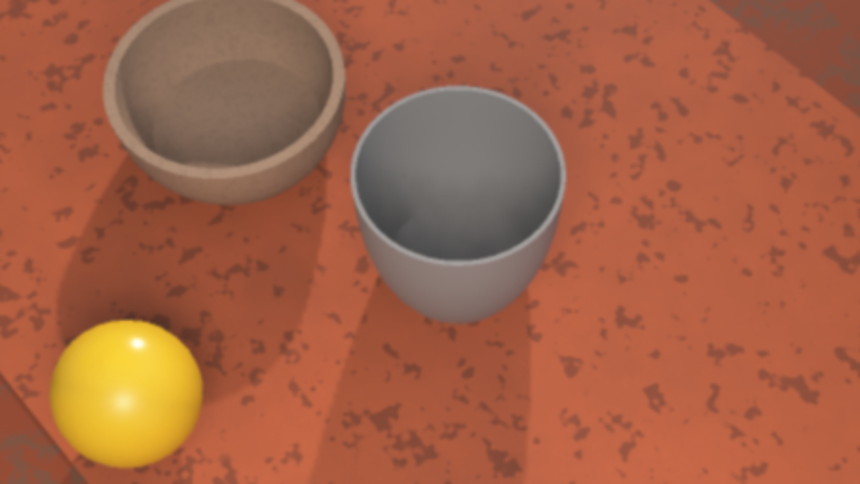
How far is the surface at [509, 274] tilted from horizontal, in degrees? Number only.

87

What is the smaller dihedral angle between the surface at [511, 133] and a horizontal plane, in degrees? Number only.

87

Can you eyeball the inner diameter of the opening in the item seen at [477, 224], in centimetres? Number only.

7.9

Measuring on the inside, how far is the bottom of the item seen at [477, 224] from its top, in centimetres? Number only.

6.6

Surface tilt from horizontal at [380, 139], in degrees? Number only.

89

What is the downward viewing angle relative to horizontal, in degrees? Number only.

59

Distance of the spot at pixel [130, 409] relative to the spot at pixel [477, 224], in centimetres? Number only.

17.4

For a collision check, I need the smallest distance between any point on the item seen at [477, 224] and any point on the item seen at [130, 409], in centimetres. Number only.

8.0

